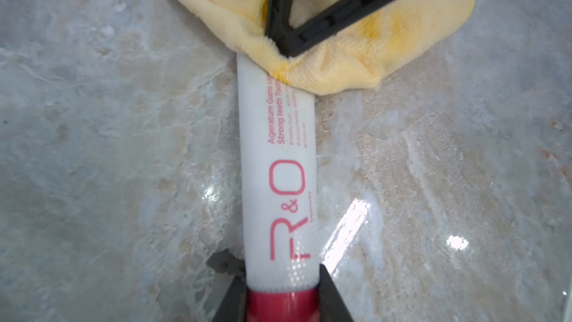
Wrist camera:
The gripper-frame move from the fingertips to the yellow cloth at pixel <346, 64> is 3.2 cm right, 7.4 cm up and 5.5 cm forward.
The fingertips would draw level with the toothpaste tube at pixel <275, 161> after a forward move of 1.3 cm.
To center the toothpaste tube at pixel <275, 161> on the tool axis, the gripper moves 0.3 cm left and 4.4 cm up.
